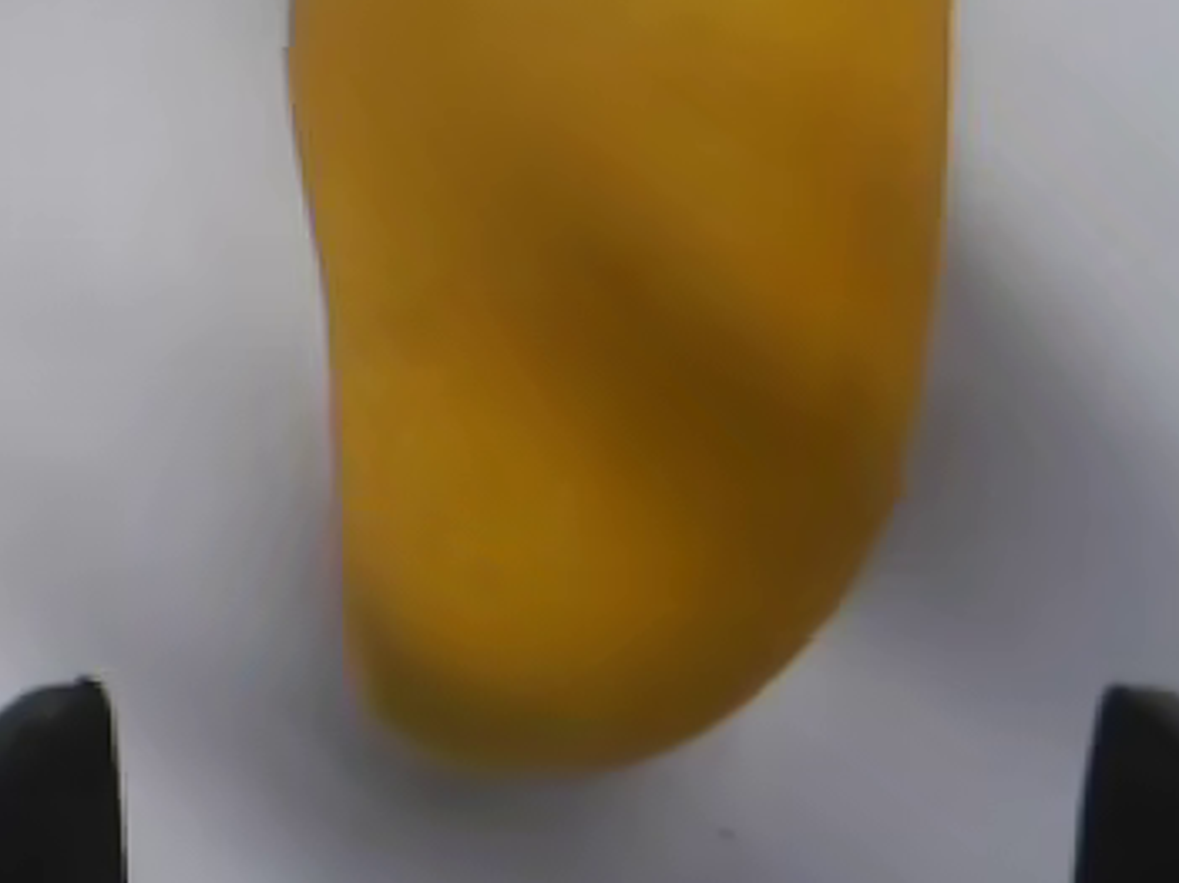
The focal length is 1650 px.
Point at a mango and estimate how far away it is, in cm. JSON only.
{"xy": [619, 5], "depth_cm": 13.8}
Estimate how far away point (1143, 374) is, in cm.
19.8
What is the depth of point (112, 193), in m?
0.19
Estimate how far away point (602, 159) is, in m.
0.14
